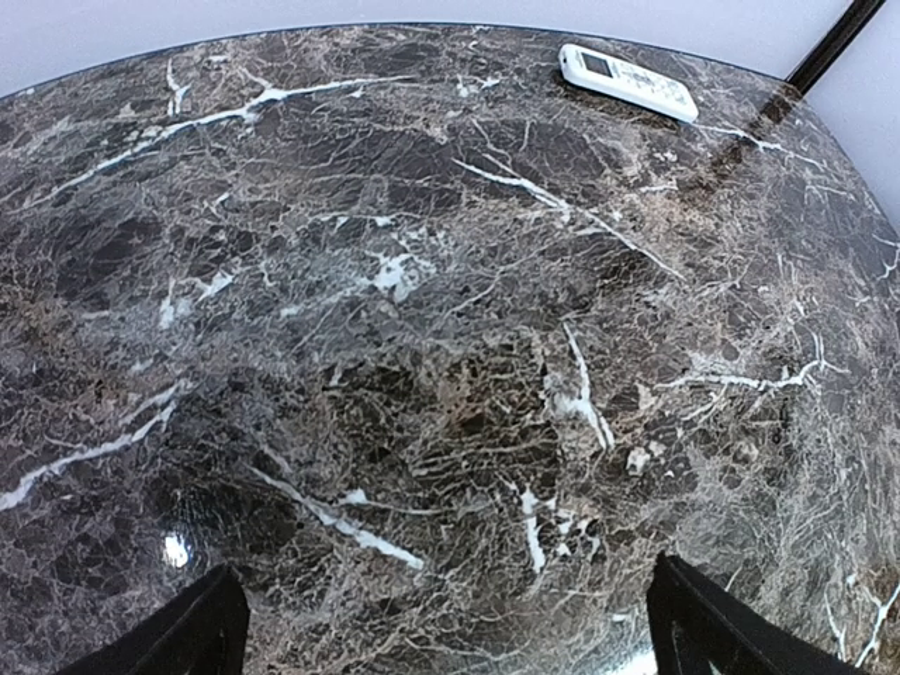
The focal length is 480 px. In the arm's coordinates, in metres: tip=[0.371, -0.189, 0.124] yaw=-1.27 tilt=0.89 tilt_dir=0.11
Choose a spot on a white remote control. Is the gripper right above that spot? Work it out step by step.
White remote control: pixel (595, 71)
Where the gripper would land: (391, 575)
Gap right in the picture: about 0.147 m
Gap up in the picture: about 0.351 m
Picture right, in the arm's axes = (cos(yaw), sin(yaw)) = (cos(-1.27), sin(-1.27)) = (0.296, -0.955)
Picture up, in the arm's axes = (-sin(yaw), cos(yaw)) = (0.955, 0.296)
Move = gap right * picture right + gap up * picture up = 0.147 * (0.296, -0.955) + 0.351 * (0.955, 0.296) = (0.379, -0.036) m
Target = tip + move = (0.371, -0.189) + (0.379, -0.036) = (0.750, -0.225) m
Distance to move = sqrt(0.379^2 + (-0.036)^2) = 0.381 m
Lined up (within 0.02 m)? 0.381 >= 0.02, so no
